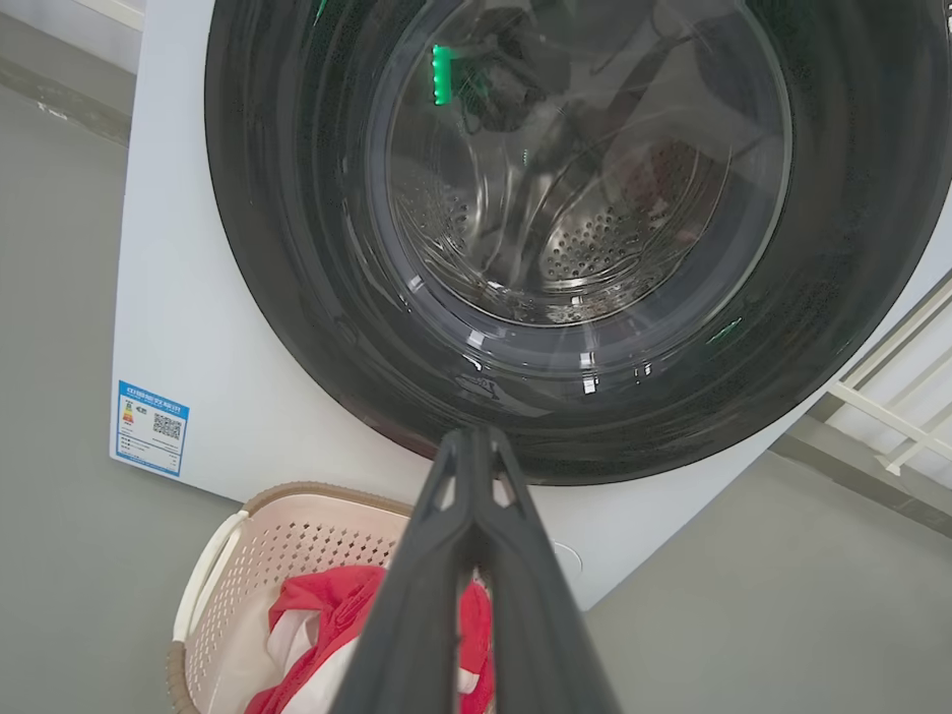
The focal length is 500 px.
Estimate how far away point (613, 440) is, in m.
0.41
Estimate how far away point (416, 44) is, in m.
0.30
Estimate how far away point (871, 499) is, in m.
1.17
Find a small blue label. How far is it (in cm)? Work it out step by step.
Pixel: (152, 415)
Endpoints: (116, 418), (184, 440)
Apparent size = √((184 - 116)² + (440 - 418)²) = 71 px
Physical size ≈ 6.7 cm
Distance from the camera = focal length · physical size / apparent size = 500 · 6.7 / 71 = 47.2 cm
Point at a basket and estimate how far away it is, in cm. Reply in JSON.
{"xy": [311, 527], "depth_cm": 45.5}
